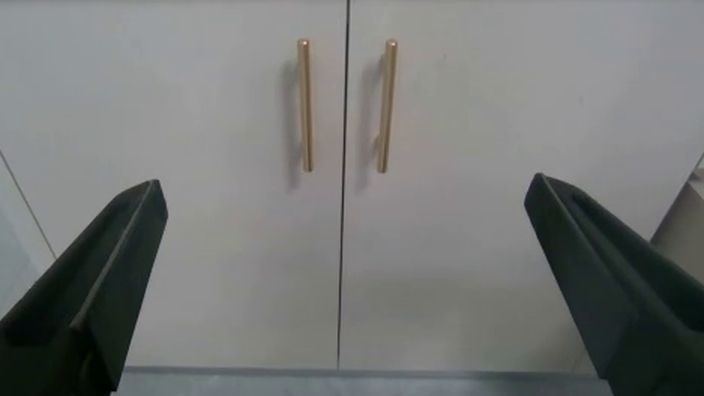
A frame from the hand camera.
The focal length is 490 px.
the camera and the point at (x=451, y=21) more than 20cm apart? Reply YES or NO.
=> YES
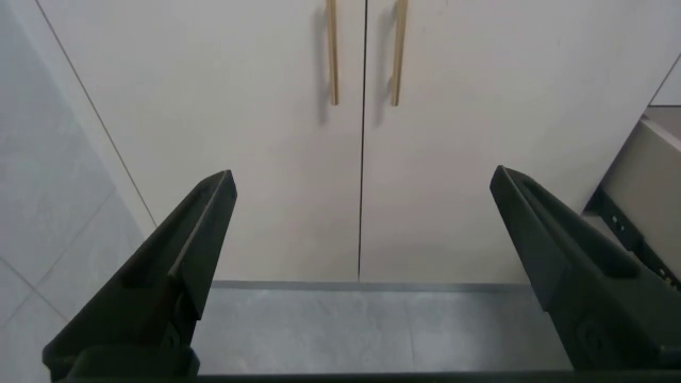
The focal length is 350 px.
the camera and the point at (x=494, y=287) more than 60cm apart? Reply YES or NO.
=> YES
